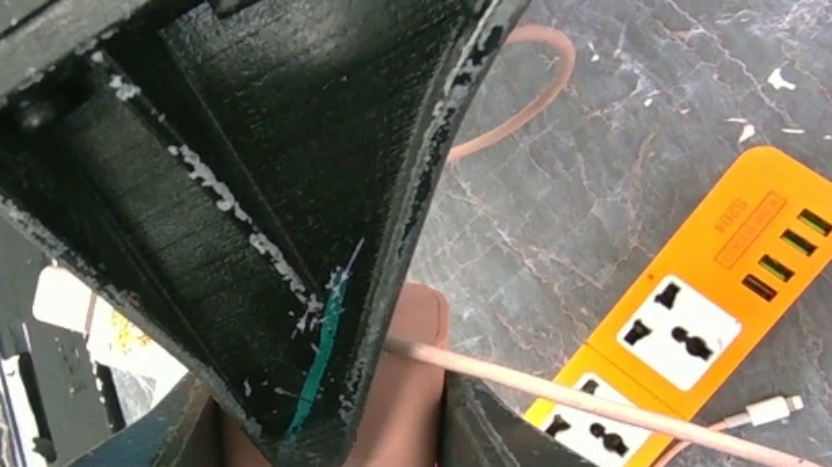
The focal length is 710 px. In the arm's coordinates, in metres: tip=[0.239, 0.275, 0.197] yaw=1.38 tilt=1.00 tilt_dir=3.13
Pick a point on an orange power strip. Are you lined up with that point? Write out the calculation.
Orange power strip: at (772, 224)
Where the gripper would land if it went straight down: (335, 372)
Gap right in the picture ≈ 0.128 m
Gap up in the picture ≈ 0.053 m
Picture right, in the arm's axes = (cos(yaw), sin(yaw)) = (cos(1.38), sin(1.38)) = (0.190, 0.982)
Picture up, in the arm's axes = (-sin(yaw), cos(yaw)) = (-0.982, 0.190)
Move = gap right × picture right + gap up × picture up = 0.128 × (0.190, 0.982) + 0.053 × (-0.982, 0.190) = (-0.028, 0.136) m
Target = tip + move = (0.239, 0.275) + (-0.028, 0.136) = (0.211, 0.411) m
Distance to move = √((-0.028)² + 0.136²) = 0.139 m
Lined up (within 0.02 m)? 0.139 ≥ 0.02, so no
